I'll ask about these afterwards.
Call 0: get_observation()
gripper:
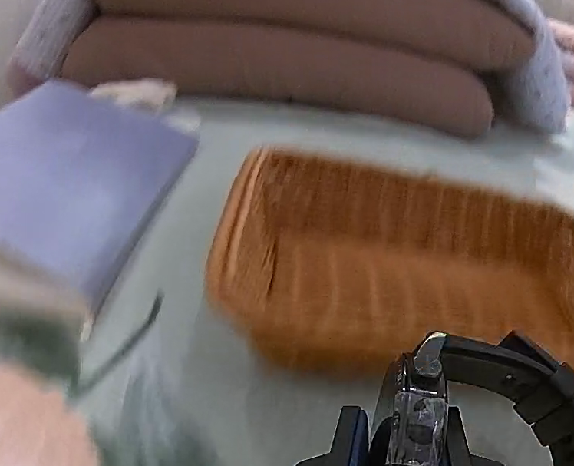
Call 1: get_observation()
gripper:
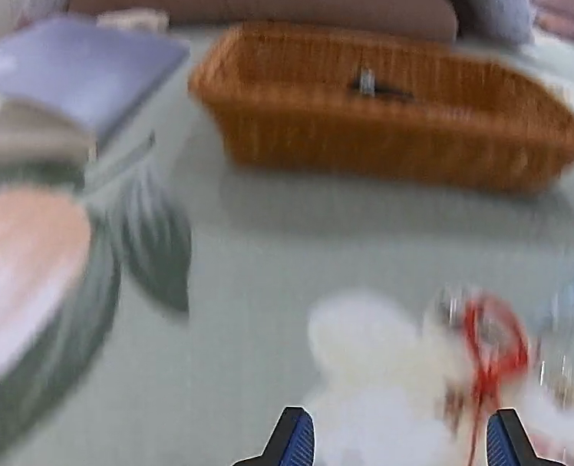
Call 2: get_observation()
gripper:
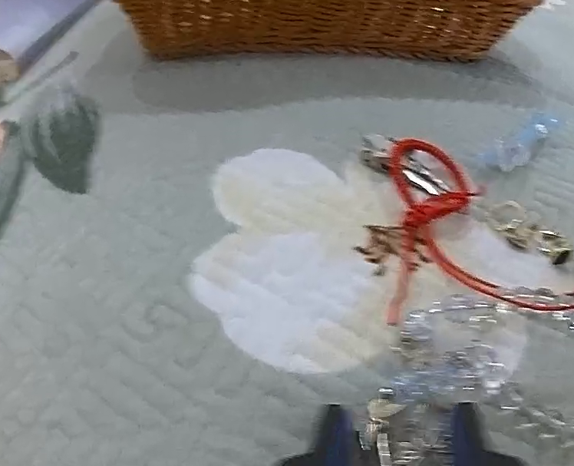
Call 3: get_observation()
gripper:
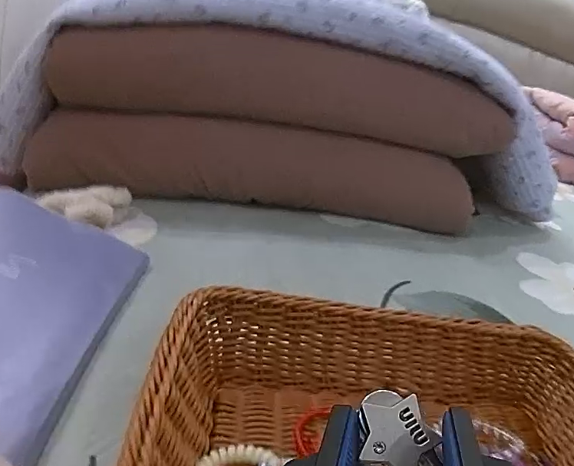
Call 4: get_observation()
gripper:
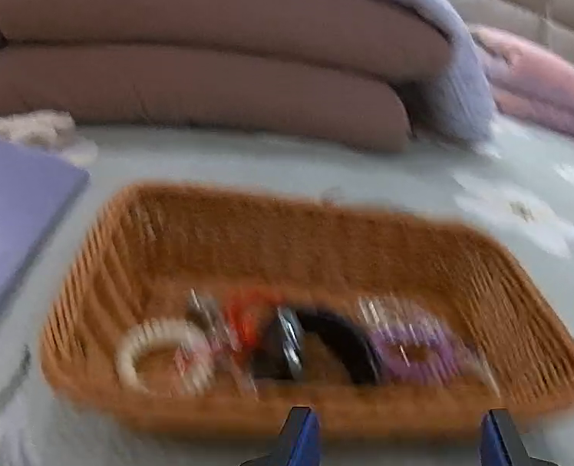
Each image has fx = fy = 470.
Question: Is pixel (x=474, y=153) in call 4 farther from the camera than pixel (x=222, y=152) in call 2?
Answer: yes

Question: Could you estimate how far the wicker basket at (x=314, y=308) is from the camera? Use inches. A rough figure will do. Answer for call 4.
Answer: 10 inches

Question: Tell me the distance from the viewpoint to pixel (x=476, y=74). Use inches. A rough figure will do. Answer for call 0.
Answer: 26 inches

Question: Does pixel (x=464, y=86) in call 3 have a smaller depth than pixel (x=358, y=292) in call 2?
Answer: no

